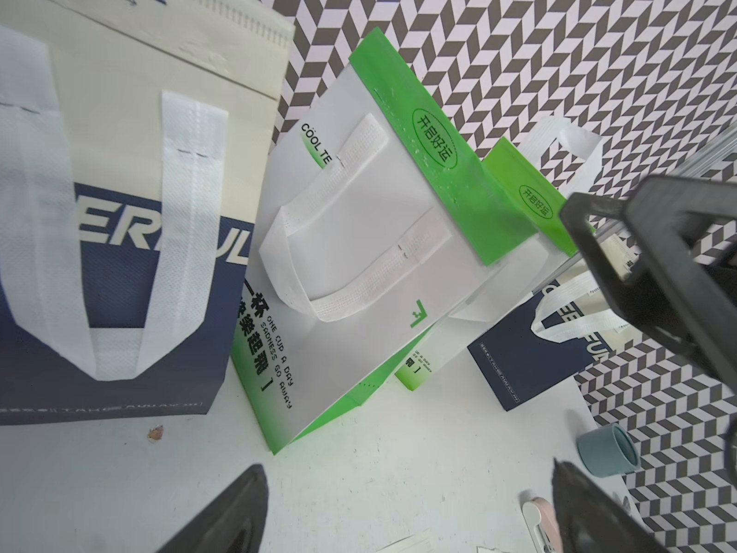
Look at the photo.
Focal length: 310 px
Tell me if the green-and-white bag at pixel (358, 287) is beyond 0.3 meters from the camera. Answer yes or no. No
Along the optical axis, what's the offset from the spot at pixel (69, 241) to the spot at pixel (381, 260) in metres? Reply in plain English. Roughly 0.085 meters farther from the camera.
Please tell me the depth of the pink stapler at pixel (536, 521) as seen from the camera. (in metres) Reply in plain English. 0.373 meters, roughly.
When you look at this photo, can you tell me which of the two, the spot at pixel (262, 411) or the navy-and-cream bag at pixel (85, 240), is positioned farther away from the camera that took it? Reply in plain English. The spot at pixel (262, 411), I'd say.
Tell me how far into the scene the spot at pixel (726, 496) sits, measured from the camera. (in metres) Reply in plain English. About 0.467 meters.
